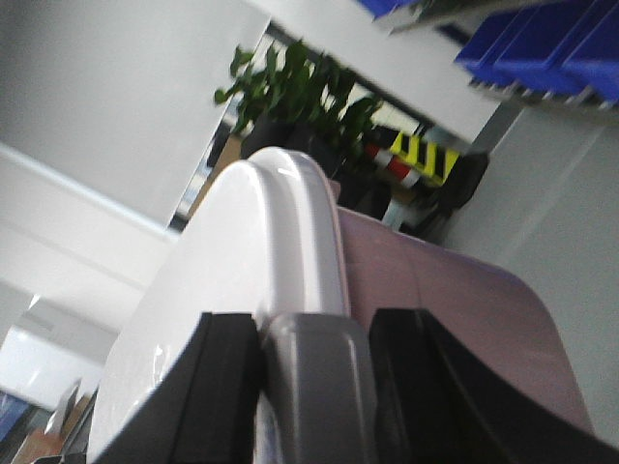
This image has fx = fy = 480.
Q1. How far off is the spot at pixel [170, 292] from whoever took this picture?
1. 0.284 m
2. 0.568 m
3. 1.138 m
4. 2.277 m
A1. 1

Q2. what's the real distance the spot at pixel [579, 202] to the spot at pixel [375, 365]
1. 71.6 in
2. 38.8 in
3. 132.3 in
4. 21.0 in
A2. 1

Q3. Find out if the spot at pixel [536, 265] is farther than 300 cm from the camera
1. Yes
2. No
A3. 2

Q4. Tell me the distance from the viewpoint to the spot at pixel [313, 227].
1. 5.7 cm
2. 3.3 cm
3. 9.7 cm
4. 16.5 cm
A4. 4

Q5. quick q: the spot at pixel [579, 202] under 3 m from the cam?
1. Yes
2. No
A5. 1

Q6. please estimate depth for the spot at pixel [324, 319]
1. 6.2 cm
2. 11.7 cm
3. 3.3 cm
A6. 2

